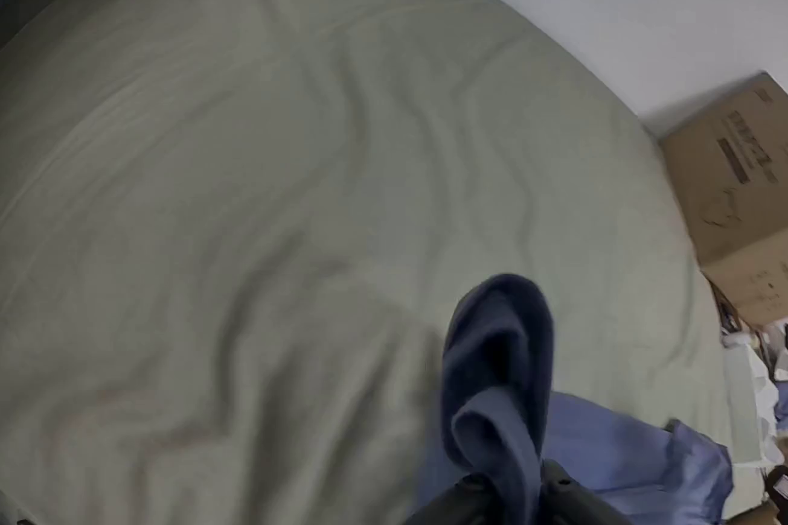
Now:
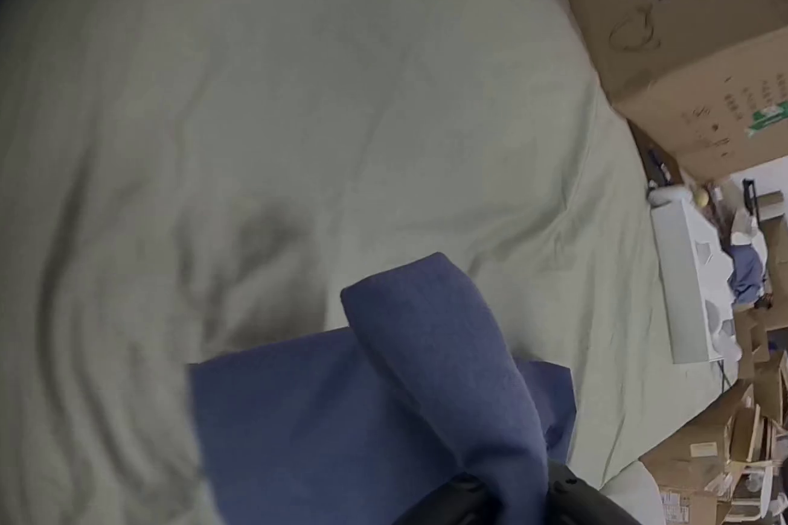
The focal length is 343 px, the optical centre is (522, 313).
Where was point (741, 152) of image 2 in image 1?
[787, 303]
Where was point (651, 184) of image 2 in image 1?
[723, 330]
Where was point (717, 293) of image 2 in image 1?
[767, 414]
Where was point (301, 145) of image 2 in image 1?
[581, 281]
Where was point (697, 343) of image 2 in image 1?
[753, 447]
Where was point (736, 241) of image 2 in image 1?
[779, 376]
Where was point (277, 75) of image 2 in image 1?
[561, 227]
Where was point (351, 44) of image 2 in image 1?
[587, 215]
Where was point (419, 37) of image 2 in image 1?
[613, 214]
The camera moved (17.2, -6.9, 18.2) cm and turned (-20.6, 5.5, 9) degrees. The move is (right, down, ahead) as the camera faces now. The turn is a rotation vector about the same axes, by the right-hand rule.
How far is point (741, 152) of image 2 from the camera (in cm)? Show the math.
Same point in image 1: (787, 303)
Lens distortion: too large to triangulate
Depth by eye ≈ 73.2 cm
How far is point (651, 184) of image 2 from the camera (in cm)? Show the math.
Same point in image 1: (723, 330)
Lens distortion: too large to triangulate
Depth by eye ≈ 59.7 cm
